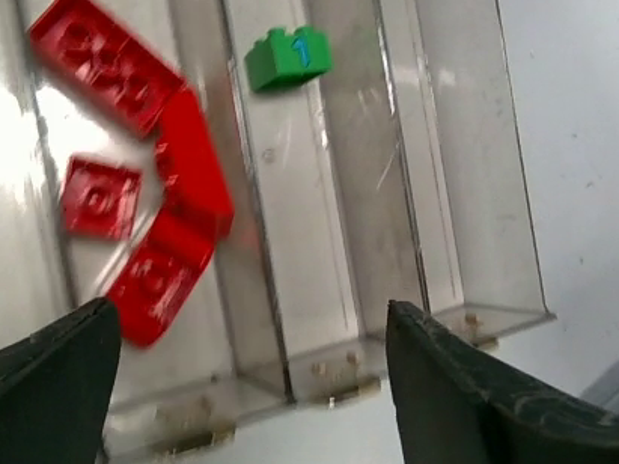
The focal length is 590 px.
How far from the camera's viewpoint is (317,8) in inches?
12.76

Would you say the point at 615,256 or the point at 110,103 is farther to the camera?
the point at 615,256

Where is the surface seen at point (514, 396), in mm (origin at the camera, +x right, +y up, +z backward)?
(29, -24, -86)

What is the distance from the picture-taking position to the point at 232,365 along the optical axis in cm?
29.9

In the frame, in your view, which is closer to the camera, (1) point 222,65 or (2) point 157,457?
(2) point 157,457

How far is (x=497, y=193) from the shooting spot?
0.339 metres

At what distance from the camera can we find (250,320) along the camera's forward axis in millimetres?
278

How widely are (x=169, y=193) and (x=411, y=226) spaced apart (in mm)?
115

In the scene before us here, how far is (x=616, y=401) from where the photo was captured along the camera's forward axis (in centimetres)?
44.5

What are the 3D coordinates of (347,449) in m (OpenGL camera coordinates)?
(0.021, -0.124, -0.334)

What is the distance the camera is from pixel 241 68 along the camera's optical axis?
1.019 ft

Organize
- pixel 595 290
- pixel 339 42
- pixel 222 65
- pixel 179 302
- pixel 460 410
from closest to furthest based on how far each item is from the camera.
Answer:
pixel 460 410
pixel 222 65
pixel 179 302
pixel 339 42
pixel 595 290

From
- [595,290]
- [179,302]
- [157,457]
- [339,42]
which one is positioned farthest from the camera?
[595,290]

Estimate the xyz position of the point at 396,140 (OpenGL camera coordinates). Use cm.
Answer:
(4.1, 4.3, -28.2)

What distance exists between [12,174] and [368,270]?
185 mm

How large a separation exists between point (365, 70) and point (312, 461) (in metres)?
0.209

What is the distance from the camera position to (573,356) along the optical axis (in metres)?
0.426

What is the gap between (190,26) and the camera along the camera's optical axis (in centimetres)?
27.7

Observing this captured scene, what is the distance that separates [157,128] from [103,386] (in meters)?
0.174

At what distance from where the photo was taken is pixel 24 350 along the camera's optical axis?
10.2cm

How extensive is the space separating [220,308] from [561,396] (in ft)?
0.742

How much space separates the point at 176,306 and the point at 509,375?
0.196 metres

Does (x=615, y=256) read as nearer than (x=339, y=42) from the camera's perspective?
No
